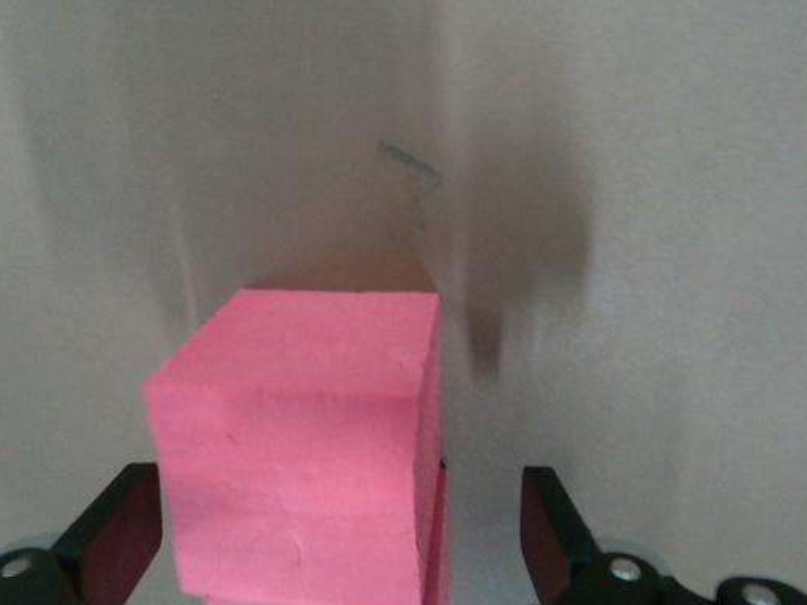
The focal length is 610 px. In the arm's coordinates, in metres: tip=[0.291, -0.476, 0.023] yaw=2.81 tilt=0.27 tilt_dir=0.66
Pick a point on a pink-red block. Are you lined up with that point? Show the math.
Pink-red block: pixel (296, 420)
Going straight down, the gripper lands at: (340, 502)
Gap right in the picture ≈ -0.002 m
Gap up in the picture ≈ 0.042 m
Picture right, in the arm's axes = (cos(yaw), sin(yaw)) = (cos(2.81), sin(2.81)) = (-0.946, 0.326)
Picture up, in the arm's axes = (-sin(yaw), cos(yaw)) = (-0.326, -0.946)
Move = gap right * picture right + gap up * picture up = -0.002 * (-0.946, 0.326) + 0.042 * (-0.326, -0.946) = (-0.012, -0.040) m
New position = tip + move = (0.291, -0.476) + (-0.012, -0.040) = (0.279, -0.516) m
Length of the move = sqrt((-0.012)^2 + (-0.040)^2) = 0.042 m
Lined up (within 0.02 m)? 0.042 >= 0.02, so no
